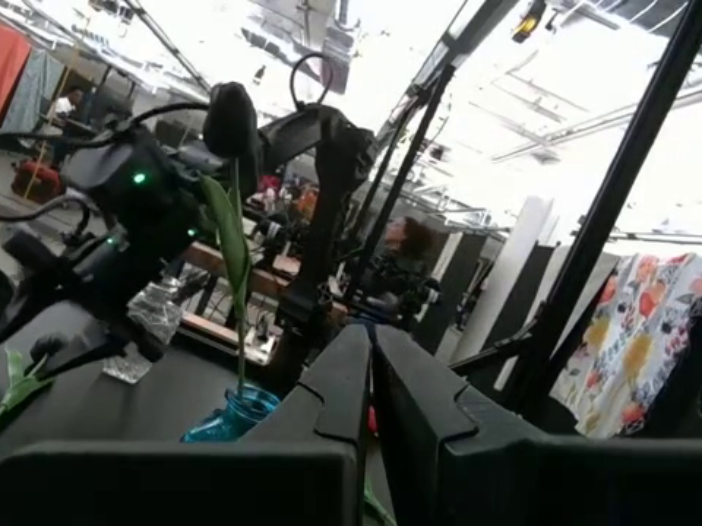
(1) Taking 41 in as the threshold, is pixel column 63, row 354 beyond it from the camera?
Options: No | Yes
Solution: No
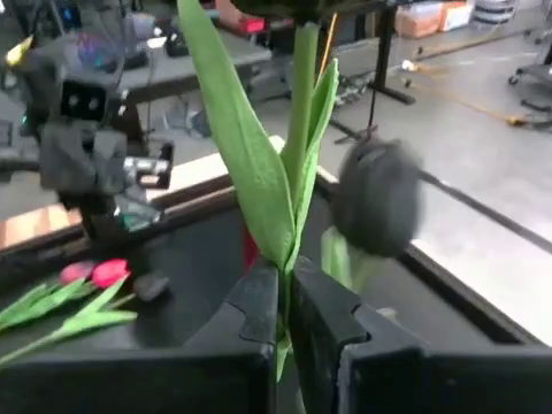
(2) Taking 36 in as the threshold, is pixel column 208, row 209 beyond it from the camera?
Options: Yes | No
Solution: No
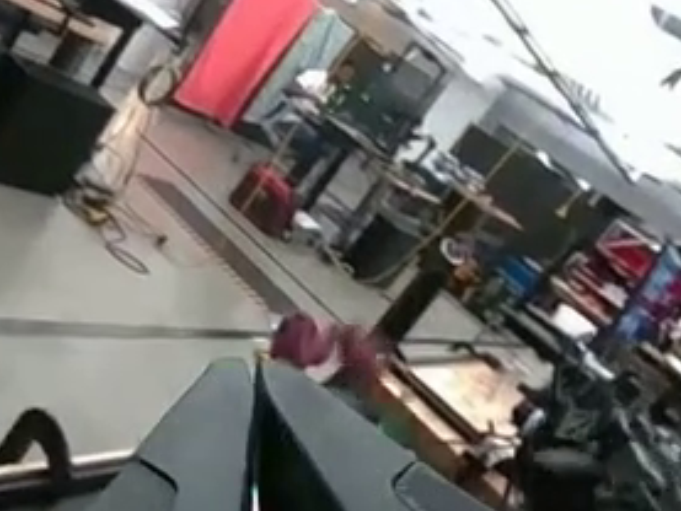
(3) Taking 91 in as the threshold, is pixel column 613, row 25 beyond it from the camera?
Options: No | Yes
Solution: Yes
